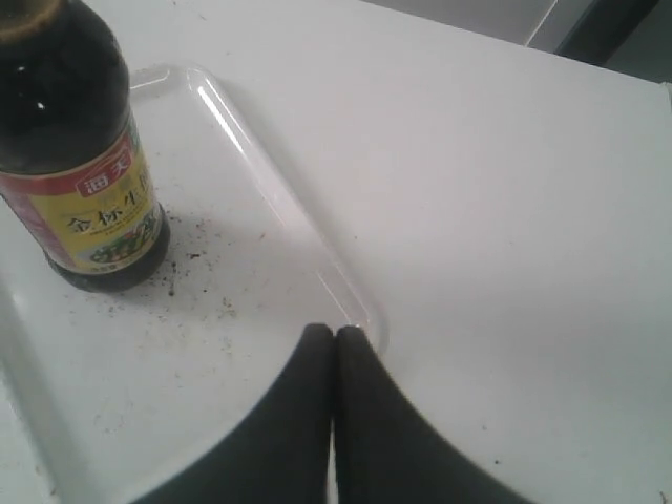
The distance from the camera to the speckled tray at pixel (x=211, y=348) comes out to 30.1 cm.
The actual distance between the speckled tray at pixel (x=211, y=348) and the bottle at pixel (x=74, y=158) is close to 14.9 cm.
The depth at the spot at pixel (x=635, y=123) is 44.7 cm.
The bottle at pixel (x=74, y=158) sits 18.8 cm from the camera.
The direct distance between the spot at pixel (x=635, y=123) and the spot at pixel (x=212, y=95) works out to 35.3 cm.
